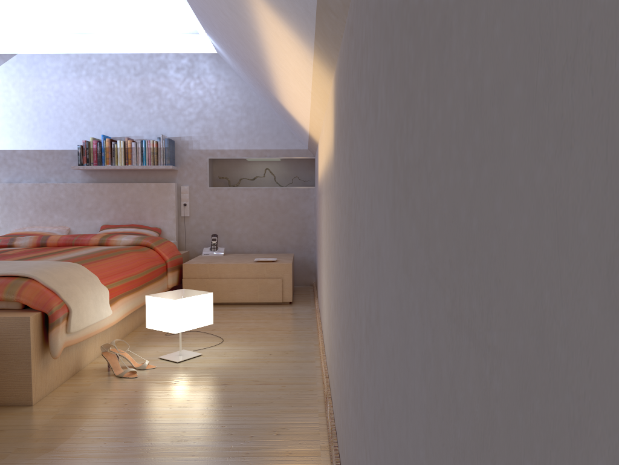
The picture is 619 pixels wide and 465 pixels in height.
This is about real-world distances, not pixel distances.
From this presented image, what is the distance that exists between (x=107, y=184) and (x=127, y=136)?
49cm

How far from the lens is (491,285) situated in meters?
0.29

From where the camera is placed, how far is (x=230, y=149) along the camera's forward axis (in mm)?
5089

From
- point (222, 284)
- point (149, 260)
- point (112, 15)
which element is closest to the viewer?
point (149, 260)

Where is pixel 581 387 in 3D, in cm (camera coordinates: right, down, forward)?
(10, 6, 20)

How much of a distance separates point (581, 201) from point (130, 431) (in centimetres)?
198

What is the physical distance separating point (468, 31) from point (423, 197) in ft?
0.52

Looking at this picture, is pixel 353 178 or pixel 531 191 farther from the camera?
pixel 353 178

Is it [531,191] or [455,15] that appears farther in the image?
[455,15]

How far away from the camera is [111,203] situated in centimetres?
500

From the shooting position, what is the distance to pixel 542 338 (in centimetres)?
23

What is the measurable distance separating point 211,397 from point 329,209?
91cm

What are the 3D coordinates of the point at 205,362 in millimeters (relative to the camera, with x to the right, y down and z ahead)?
(-522, 656, 2699)

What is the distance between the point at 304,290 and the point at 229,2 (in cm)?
298

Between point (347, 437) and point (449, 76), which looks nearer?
point (449, 76)

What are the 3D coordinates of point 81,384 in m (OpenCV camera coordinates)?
(-1.02, 0.67, 2.39)

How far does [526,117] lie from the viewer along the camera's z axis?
0.81ft

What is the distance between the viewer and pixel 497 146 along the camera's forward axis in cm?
28

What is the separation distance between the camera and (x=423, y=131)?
458mm

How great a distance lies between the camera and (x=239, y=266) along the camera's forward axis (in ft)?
13.8

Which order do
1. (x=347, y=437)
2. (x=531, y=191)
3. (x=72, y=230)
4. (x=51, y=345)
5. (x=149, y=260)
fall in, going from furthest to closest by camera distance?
(x=72, y=230) > (x=149, y=260) > (x=51, y=345) > (x=347, y=437) > (x=531, y=191)

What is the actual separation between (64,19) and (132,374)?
3495 mm

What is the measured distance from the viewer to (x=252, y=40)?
271 cm
